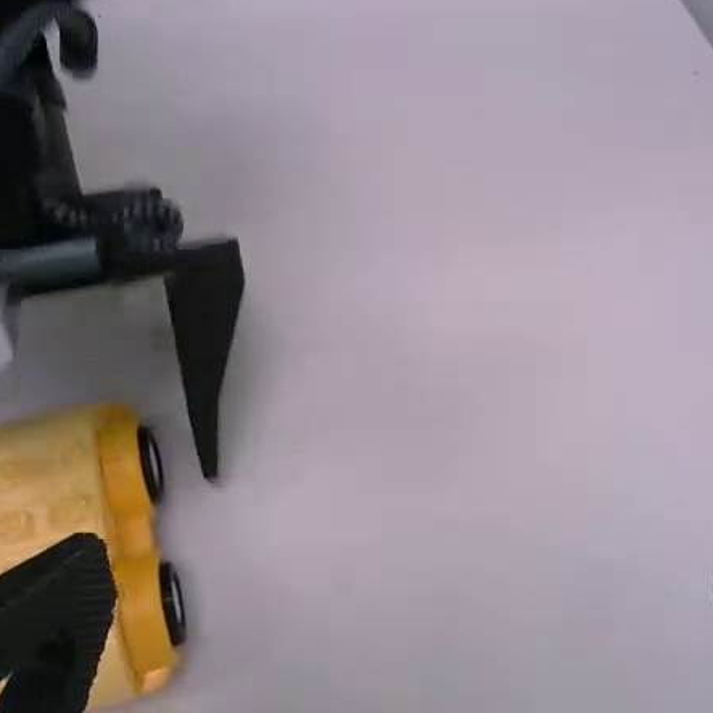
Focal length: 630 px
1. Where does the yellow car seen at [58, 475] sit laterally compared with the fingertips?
11.0 centimetres left to line up with the yellow car seen at [58, 475].
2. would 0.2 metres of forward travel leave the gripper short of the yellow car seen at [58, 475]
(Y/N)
N
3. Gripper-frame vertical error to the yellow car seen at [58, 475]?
The TCP, moving up or down in the gripper's own frame to center on the yellow car seen at [58, 475], needs to go 5.2 centimetres down.
